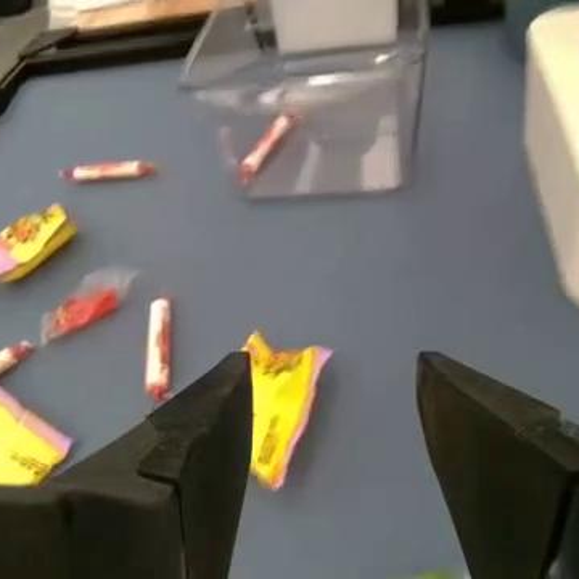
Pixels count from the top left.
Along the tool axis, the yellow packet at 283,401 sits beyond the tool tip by 0.131 m.
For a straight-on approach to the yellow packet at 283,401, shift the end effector 0.012 m left and 0.084 m down.
